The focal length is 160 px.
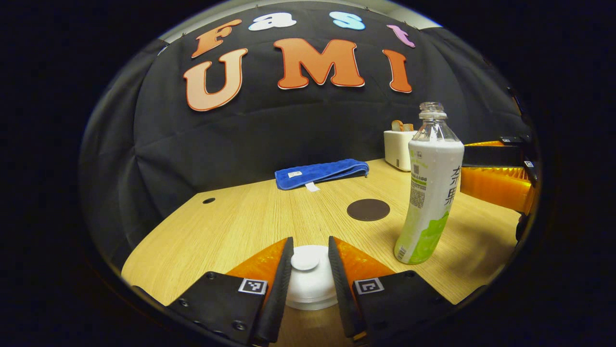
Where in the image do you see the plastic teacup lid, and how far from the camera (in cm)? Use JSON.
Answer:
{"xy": [310, 272], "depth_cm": 10.5}

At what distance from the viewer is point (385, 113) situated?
22.35 inches

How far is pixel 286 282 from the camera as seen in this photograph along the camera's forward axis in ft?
0.275

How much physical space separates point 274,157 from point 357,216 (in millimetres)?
457

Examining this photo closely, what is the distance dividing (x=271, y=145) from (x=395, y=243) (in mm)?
577

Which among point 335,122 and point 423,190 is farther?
point 335,122

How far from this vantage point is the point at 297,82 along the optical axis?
1.676 ft

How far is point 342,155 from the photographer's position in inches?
26.90

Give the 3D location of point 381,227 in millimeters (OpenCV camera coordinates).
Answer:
(142, 110, 258)

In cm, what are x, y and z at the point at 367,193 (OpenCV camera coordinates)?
(17.0, 5.4, 41.3)

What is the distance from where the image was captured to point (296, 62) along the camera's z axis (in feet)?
1.532

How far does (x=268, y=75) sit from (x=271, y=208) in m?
0.568

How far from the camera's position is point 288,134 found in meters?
0.608

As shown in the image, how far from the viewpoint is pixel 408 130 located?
45.6 cm

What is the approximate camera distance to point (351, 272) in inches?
3.13

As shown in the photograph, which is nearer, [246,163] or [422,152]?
[422,152]

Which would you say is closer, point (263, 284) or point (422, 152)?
point (263, 284)

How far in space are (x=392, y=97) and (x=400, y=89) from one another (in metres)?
0.070
